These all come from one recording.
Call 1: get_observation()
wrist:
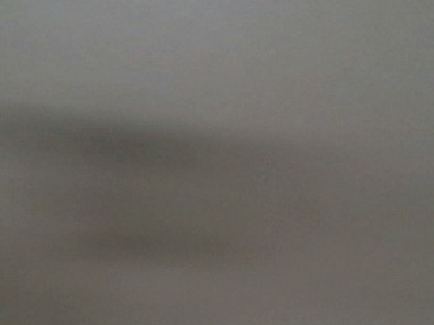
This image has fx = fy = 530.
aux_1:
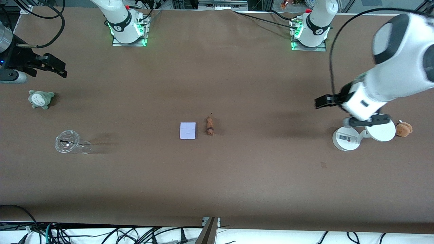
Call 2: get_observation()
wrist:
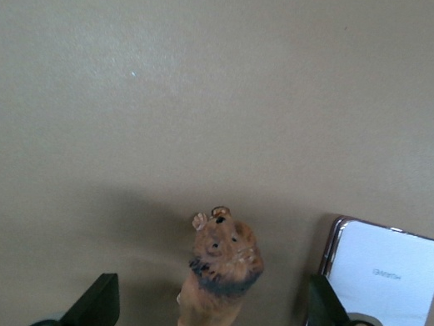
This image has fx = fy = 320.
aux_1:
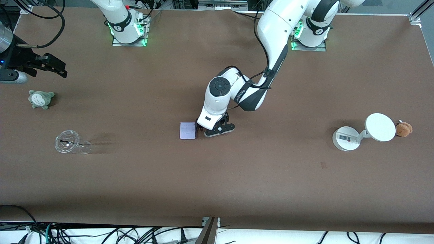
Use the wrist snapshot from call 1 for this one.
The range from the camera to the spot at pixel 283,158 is 50 cm.
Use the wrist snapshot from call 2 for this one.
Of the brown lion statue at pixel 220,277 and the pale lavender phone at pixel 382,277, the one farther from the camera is the pale lavender phone.
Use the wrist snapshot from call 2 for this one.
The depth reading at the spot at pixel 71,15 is 19 cm.
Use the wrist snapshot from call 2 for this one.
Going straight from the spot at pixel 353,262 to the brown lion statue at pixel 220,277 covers 10 cm.
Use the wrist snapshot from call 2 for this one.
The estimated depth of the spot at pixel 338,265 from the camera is 20 cm.
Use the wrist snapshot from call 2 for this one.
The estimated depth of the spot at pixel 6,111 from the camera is 19 cm.
